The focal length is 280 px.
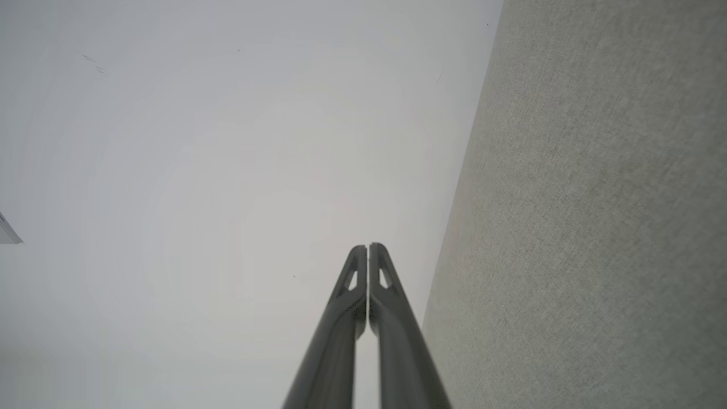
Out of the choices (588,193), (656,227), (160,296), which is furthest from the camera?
(160,296)

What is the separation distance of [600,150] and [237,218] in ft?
2.109

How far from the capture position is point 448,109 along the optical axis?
547 millimetres

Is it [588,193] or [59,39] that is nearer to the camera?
[588,193]

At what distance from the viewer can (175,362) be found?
0.844 metres

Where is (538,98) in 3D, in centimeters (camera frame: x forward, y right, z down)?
(21.4, 13.6, -8.1)

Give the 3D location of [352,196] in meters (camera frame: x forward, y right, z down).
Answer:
(0.613, -0.023, -0.016)

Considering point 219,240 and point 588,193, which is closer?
point 588,193

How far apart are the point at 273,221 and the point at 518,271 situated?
53.3 cm

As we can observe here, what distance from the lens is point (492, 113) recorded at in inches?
11.83

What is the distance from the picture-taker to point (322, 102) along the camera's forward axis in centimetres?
53.7

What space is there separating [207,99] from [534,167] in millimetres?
546

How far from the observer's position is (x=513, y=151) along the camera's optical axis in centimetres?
24.8

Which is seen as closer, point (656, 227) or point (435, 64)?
point (656, 227)

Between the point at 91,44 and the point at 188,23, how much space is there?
18.2cm

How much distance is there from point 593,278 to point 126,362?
44.70 inches

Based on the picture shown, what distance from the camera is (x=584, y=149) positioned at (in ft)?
0.538

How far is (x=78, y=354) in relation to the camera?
0.744 m

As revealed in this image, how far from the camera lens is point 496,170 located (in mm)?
281

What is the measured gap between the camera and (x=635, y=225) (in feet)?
0.432

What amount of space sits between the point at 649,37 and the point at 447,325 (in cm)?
39.5

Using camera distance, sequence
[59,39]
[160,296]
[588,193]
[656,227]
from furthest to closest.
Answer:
[160,296] → [59,39] → [588,193] → [656,227]

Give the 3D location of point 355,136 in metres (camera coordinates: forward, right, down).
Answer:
(0.567, -0.015, -0.137)
